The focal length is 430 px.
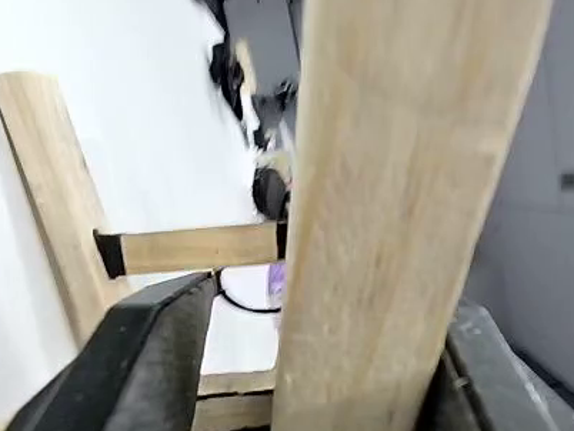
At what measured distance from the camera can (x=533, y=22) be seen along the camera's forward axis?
0.167 feet

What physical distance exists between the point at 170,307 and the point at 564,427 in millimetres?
61

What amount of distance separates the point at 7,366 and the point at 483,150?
246 millimetres

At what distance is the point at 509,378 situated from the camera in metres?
0.056

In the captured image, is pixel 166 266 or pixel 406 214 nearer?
pixel 406 214

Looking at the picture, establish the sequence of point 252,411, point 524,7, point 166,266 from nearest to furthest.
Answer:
point 524,7, point 252,411, point 166,266

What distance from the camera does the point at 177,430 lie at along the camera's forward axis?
2.86 inches

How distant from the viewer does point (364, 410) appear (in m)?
0.063

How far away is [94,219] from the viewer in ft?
0.890

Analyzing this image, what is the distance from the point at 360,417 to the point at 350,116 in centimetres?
4.5

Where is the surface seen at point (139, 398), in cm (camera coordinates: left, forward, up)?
(2.1, 6.1, -2.6)

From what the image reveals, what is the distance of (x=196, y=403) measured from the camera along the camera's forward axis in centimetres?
8.3

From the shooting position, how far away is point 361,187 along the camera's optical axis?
0.056 m

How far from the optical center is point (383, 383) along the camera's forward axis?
6.2 cm

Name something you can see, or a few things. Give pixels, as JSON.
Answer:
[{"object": "crossbar", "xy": [196, 247]}]

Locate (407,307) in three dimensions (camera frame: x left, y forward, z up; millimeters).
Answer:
(-17, 59, -13)

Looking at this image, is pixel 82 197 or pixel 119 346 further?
pixel 82 197

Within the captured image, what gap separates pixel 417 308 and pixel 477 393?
1.3 cm
